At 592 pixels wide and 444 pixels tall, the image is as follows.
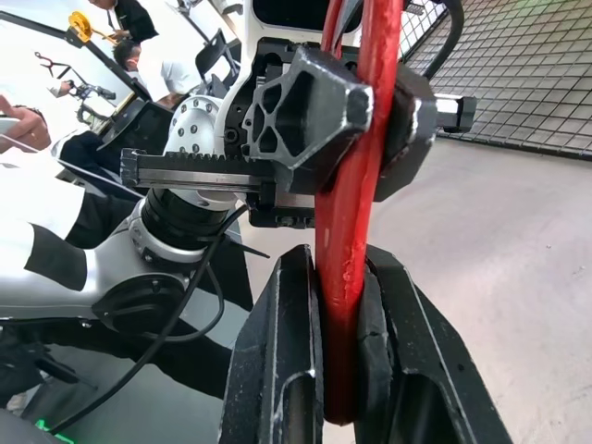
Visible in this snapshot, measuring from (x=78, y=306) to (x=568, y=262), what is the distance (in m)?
0.34

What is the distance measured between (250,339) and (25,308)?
0.26 meters

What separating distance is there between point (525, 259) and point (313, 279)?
0.24 metres

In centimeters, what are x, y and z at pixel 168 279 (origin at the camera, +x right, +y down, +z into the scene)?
(-9.7, 4.5, 28.4)

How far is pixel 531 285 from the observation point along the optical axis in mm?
243

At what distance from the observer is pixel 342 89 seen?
0.199 feet

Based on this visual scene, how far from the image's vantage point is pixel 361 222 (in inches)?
2.65

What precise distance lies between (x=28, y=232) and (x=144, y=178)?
198mm

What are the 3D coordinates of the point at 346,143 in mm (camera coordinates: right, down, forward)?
(9, -13, 62)

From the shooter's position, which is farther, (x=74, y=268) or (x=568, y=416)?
(x=74, y=268)

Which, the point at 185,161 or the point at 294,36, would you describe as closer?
the point at 185,161

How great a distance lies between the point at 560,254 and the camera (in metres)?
0.24

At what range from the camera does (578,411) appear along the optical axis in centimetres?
19.1

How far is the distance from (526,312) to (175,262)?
0.25m

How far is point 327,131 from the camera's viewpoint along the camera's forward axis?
64mm

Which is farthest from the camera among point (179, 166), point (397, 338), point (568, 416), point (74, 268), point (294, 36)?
point (74, 268)

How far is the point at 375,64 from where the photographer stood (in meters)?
0.06

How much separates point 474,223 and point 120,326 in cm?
30.1

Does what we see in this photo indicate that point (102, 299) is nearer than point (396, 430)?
No

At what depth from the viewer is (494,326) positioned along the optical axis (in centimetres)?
24.3

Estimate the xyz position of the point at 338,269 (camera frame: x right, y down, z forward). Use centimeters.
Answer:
(0.8, 0.8, 6.6)

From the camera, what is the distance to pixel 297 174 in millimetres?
72

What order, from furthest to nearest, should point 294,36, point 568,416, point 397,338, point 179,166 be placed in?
point 568,416, point 294,36, point 179,166, point 397,338
